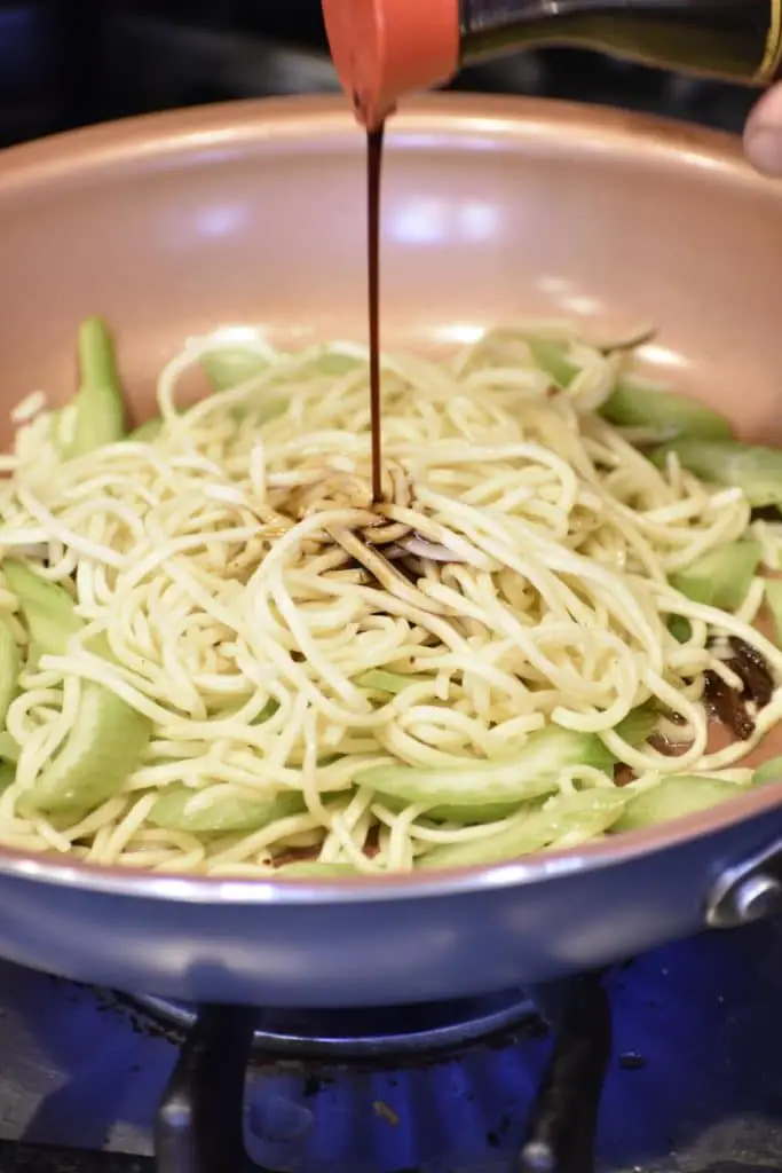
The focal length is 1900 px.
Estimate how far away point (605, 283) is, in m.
0.71
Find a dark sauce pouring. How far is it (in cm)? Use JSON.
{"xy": [374, 294], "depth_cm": 58.3}
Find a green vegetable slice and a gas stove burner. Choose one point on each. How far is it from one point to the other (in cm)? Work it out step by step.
Green vegetable slice: at (494, 774), depth ≈ 54.1 cm
Gas stove burner: at (370, 1025), depth ≈ 53.0 cm
Gap in the image plane ≈ 7.7 cm
Depth gap = 54.1 - 53.0 = 1.1 cm
Distance = sqrt(gap in the image plane^2 + depth gap^2) = sqrt(7.7^2 + 1.1^2) = 7.8 cm
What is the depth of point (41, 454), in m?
0.67
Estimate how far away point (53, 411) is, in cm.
69.4
